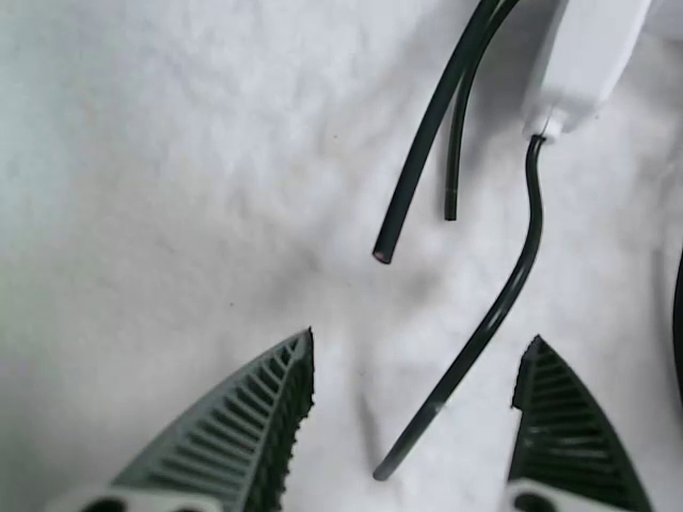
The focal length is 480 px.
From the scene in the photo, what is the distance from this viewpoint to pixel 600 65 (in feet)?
0.387

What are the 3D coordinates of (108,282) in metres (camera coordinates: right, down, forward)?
(-0.079, 0.009, 0.162)

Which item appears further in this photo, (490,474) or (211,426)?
(490,474)

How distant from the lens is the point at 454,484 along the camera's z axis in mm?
154

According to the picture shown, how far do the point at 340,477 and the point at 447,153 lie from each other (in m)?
0.109

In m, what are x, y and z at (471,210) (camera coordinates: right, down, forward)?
(0.040, -0.014, 0.152)

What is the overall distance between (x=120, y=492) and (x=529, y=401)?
7.6 centimetres

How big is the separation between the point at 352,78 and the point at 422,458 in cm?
12.3

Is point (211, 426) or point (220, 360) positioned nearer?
point (211, 426)

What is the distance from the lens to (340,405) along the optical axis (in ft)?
0.514

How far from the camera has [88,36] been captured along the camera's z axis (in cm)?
16.1

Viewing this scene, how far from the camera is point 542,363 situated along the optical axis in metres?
0.107

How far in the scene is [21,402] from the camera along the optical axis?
0.166 meters

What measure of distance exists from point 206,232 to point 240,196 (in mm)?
16

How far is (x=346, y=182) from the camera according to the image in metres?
0.155

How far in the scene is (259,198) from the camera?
6.19 inches

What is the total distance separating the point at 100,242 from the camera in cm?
16.2

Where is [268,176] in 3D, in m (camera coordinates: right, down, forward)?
(-0.024, -0.026, 0.157)

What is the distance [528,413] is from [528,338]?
6.0 centimetres

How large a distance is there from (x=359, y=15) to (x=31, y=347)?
155mm
